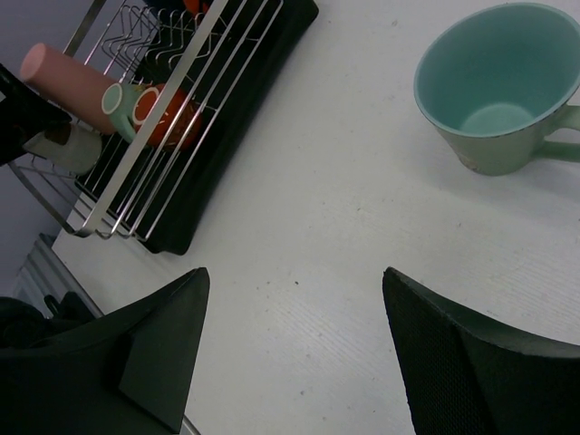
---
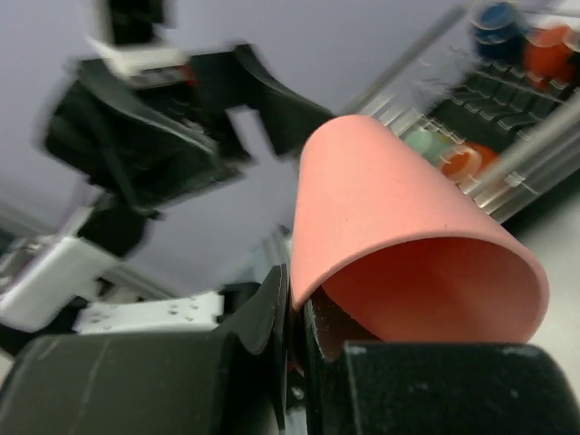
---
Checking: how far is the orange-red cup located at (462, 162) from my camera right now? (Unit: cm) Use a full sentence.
Looking through the camera, the orange-red cup located at (462, 162) is about 39.2 cm away.
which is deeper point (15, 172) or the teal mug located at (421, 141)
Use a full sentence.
For point (15, 172) versus the teal mug located at (421, 141), the deeper object is point (15, 172).
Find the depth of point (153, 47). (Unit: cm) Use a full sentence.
Point (153, 47) has a depth from the camera of 26.0 cm.
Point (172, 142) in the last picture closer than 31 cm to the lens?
yes
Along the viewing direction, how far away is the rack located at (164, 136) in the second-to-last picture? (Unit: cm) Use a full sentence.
The camera is separated from the rack located at (164, 136) in the second-to-last picture by 42.4 cm.
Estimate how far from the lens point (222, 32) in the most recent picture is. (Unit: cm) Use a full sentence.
Point (222, 32) in the most recent picture has a depth from the camera of 55.6 cm.
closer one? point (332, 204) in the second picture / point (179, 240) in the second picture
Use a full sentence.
In the comparison between point (332, 204) in the second picture and point (179, 240) in the second picture, the closer to the camera is point (332, 204) in the second picture.
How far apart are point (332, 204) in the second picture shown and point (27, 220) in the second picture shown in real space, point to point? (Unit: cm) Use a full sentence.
Point (27, 220) in the second picture shown lies at a distance from point (332, 204) in the second picture shown of about 73.4 cm.
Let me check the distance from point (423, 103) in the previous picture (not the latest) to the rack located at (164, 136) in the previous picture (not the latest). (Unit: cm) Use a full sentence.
Point (423, 103) in the previous picture (not the latest) and the rack located at (164, 136) in the previous picture (not the latest) sit about 29.9 cm from each other.
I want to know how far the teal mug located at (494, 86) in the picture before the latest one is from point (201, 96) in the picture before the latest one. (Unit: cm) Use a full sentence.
A straight line from the teal mug located at (494, 86) in the picture before the latest one to point (201, 96) in the picture before the latest one would be 34.7 cm long.
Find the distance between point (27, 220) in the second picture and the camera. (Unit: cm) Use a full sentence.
The distance from the camera to point (27, 220) in the second picture comes out to 64.6 cm.
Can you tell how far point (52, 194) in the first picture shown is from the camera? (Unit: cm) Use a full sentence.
The distance from the camera to point (52, 194) in the first picture shown is 68.8 cm.
